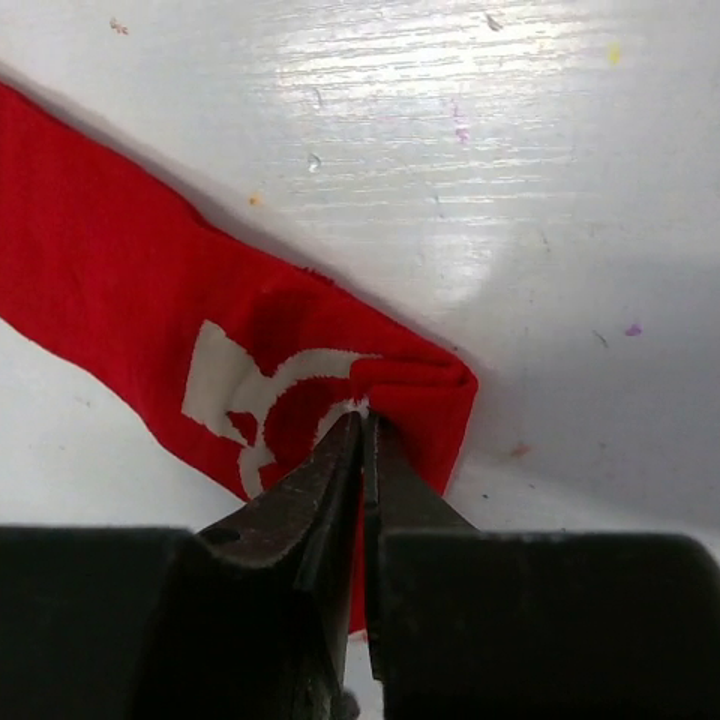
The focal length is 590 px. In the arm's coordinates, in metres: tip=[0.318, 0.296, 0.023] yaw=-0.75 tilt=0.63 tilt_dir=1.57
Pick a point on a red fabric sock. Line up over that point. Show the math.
Red fabric sock: at (239, 351)
Spot straight below the gripper: (388, 406)
Gap right in the picture ≈ -0.040 m
Gap up in the picture ≈ 0.013 m
Picture right, in the arm's axes = (cos(yaw), sin(yaw)) = (cos(-0.75), sin(-0.75)) = (0.732, -0.682)
Picture up, in the arm's axes = (-sin(yaw), cos(yaw)) = (0.682, 0.732)
Move = gap right * picture right + gap up * picture up = -0.040 * (0.732, -0.682) + 0.013 * (0.682, 0.732) = (-0.020, 0.037) m
Goal = tip + move = (0.318, 0.296) + (-0.020, 0.037) = (0.298, 0.333) m
Distance to move = sqrt((-0.020)^2 + 0.037^2) = 0.042 m
Already lined up (within 0.02 m)? 0.042 >= 0.02, so no
